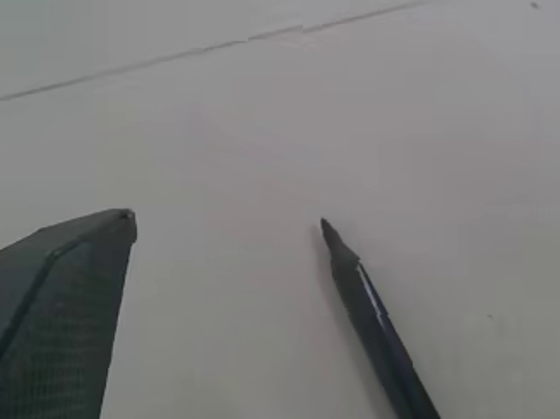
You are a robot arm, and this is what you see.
distance camera to the marker at pixel (413, 411)	174mm
nearest to cam (the surface at (314, 235)|the surface at (52, 356))	the surface at (52, 356)
the surface at (86, 300) depth	84mm
the surface at (278, 31) distance from lens	287mm
distance camera to the surface at (100, 315)	89mm
the surface at (86, 359) depth (from camera)	83mm
the surface at (268, 40) camera range	283mm
